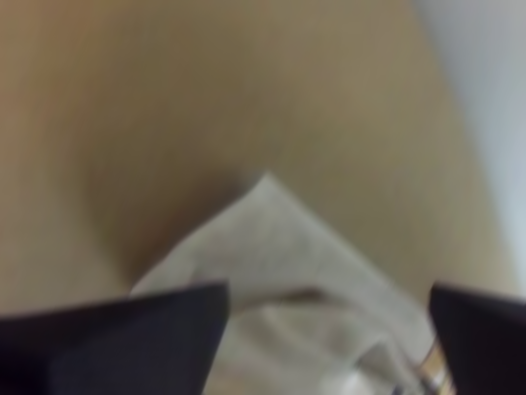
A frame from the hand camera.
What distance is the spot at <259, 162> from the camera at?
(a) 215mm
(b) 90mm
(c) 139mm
(a) 215mm
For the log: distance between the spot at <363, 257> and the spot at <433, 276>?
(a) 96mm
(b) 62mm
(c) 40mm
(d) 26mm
(a) 96mm
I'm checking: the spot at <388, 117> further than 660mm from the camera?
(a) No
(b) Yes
(a) No
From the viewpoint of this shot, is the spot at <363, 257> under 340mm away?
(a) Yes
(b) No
(a) Yes
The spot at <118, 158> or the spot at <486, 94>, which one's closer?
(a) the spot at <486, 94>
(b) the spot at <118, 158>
(b) the spot at <118, 158>
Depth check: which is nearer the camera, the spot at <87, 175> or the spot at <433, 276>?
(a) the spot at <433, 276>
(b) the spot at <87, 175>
(b) the spot at <87, 175>
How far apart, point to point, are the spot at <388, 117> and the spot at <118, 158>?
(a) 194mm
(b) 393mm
(a) 194mm
